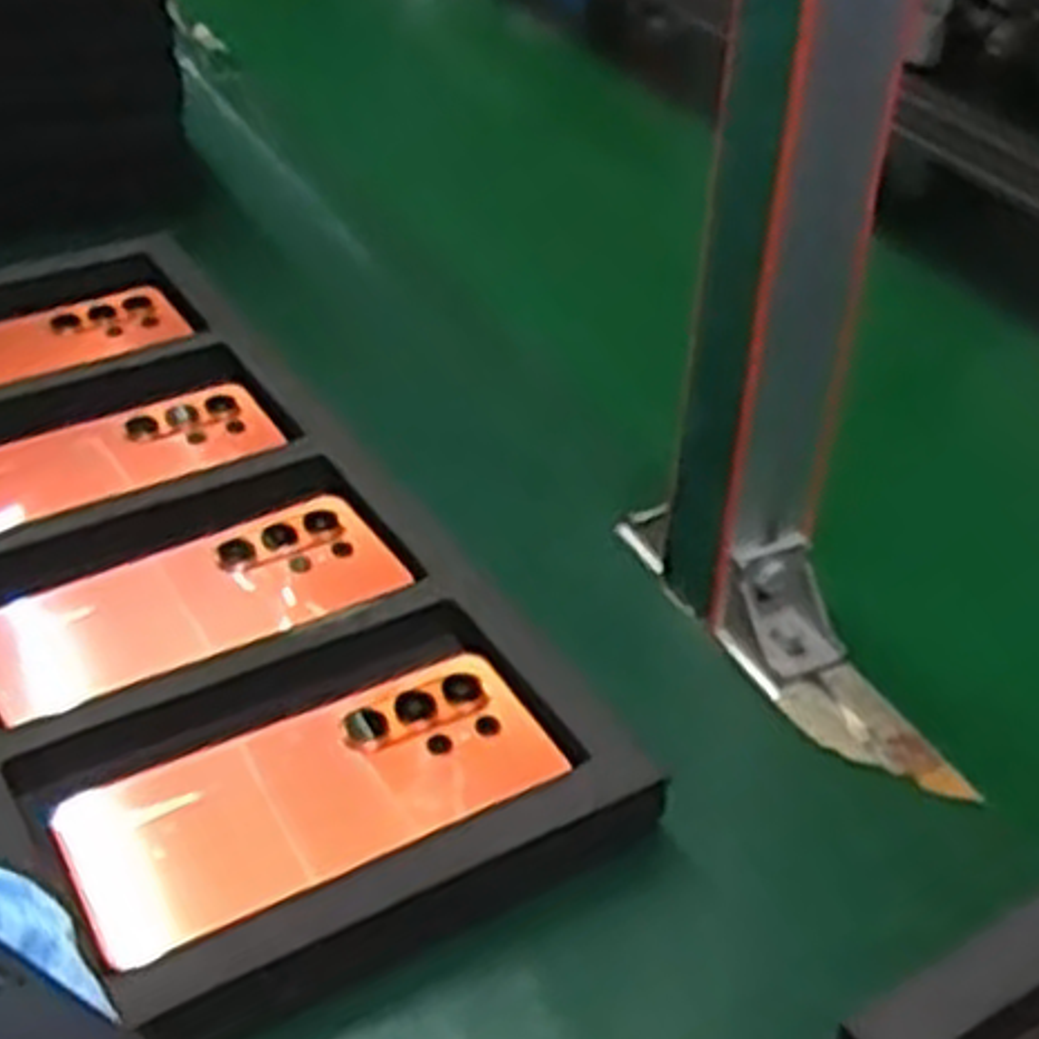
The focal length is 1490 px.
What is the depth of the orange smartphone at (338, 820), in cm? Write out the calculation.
Opposite edges: (75, 900), (520, 697)
Physical size parallel to the image plane ≈ 17.1 cm
Size in pixels = √((520 - 75)² + (900 - 697)²) = 489 px
Depth = focal length · physical size / size in pixels = 1490 · 17.1 / 489 = 52.1 cm
